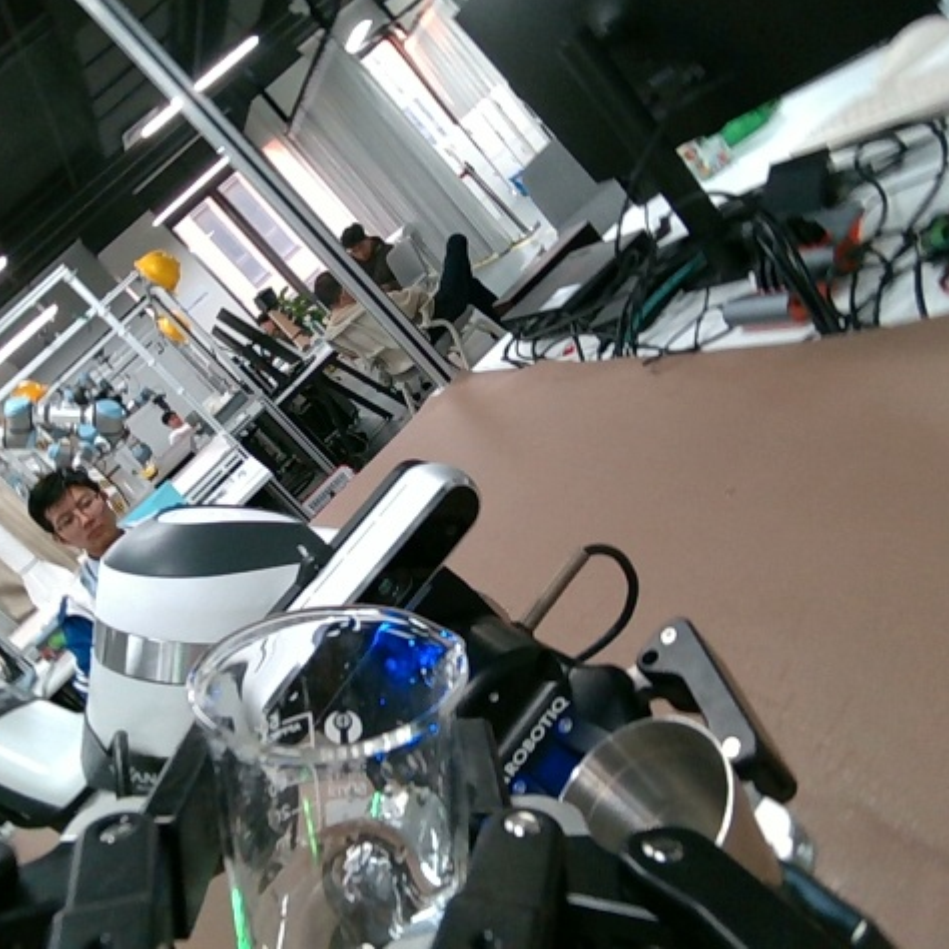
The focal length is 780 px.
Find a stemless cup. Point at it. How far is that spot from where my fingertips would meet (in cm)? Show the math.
Where the fingertips would meet: pixel (342, 754), depth ≈ 16.4 cm
Stemless cup: pixel (323, 707), depth ≈ 16.8 cm
Forward = object depth - fingertip depth = 16.8 - 16.4 = 0.4 cm
Right of the fingertips ≈ -0.4 cm
Down from the fingertips ≈ -0.8 cm
Straight-line distance = sqrt(forward^2 + right^2 + down^2) = sqrt(0.4^2 + (-0.4)^2 + (-0.8)^2) = 1.0 cm
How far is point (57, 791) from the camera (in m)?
0.342
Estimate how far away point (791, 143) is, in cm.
111.7
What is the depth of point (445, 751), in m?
0.137
